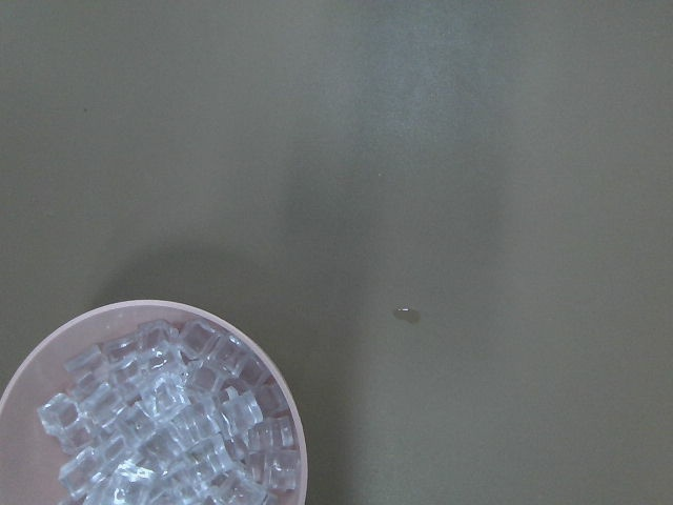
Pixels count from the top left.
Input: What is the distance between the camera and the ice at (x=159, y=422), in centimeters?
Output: 33.0 centimeters from the camera.
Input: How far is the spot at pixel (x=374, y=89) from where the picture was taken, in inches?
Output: Close to 16.1 inches.
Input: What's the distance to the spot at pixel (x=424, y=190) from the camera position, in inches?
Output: That's 15.6 inches.
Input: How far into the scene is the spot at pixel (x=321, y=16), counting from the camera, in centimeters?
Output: Approximately 41.7 centimeters.
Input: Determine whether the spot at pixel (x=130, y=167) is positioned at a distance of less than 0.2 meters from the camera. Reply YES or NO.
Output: NO
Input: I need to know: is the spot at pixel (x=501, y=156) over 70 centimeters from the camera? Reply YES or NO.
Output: NO
